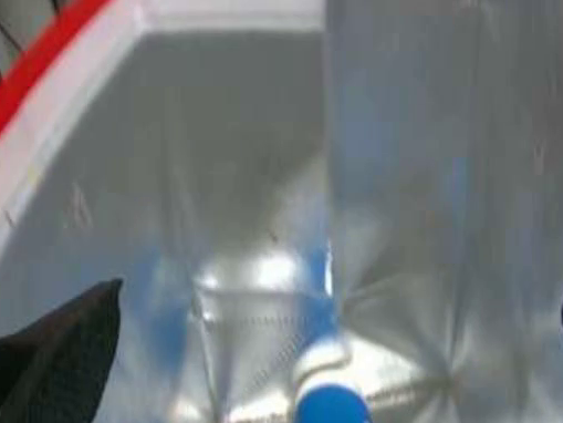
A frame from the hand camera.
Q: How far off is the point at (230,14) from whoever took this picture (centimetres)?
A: 28.4
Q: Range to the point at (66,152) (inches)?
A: 8.8
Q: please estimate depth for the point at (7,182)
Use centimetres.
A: 19.5
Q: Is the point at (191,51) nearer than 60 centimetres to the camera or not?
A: yes
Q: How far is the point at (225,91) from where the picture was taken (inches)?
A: 11.8
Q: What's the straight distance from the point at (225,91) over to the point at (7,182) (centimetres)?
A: 13.1
